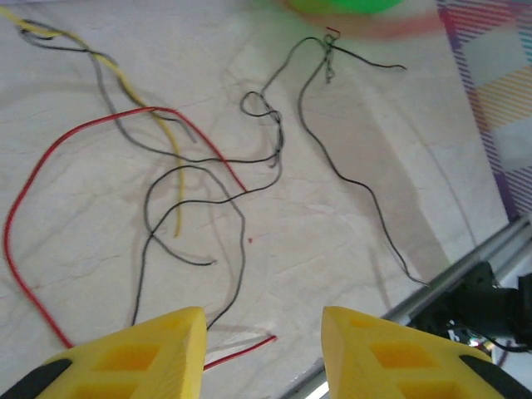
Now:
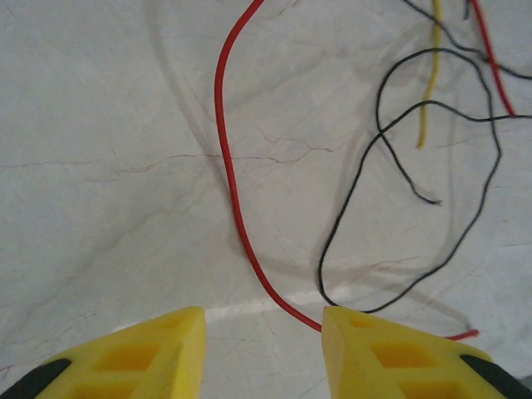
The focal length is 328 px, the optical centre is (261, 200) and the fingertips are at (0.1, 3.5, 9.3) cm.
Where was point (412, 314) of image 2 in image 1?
[221, 344]
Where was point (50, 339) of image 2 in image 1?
out of view
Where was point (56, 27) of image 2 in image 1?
out of view
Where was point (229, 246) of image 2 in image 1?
[53, 348]
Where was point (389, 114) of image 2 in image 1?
[157, 217]
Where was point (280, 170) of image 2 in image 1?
[81, 282]
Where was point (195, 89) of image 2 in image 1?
out of view
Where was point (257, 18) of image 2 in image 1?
[34, 191]
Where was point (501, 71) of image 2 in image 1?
[235, 164]
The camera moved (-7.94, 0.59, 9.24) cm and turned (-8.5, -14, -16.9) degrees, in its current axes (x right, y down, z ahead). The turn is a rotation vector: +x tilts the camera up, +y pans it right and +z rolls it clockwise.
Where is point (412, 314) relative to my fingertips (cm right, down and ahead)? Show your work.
Match in image 1: (221, 344)
Lens distortion: small
Without the rotation = (221, 344) rotated by (8.5, 14, 16.9) degrees = (270, 283)
Disparity in x = 270 - 412 = -142 px
Pixels from centre = 270 - 261 = 9 px
Depth = (focal length · move right - pixels from centre · move ahead) / disparity = (328 · (-7.94) - 9 · 9.24) / (-142) = (-2604.32 - 83.16) / (-142) = -2687.48 / (-142) = 18.9 cm
Right of the camera ≈ 8.8 cm
Down from the camera ≈ 6.7 cm
From the fingertips = (right, down, depth) - fingertips = (8.8, 6.7, 18.9) - (0.1, 3.5, 9.3) = (8.7, 3.2, 9.6) cm
If I closed now, would that point be between the fingertips? no
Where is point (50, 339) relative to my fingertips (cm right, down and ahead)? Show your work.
Match in image 1: out of view, so can't triangulate
Depth ≈ 12.6 cm
Right of the camera = (x - centre x) · depth / focal length = (50 - 261) · 12.6 / 328 = -8.1 cm
Down from the camera = (y - centre y) · depth / focal length = (339 - 200) · 12.6 / 328 = 5.3 cm
From the fingertips = (right, down, depth) - fingertips = (-8.1, 5.3, 12.6) - (0.1, 3.5, 9.3) = (-8.2, 1.8, 3.3) cm
If I closed now, would that point be between the fingertips? no
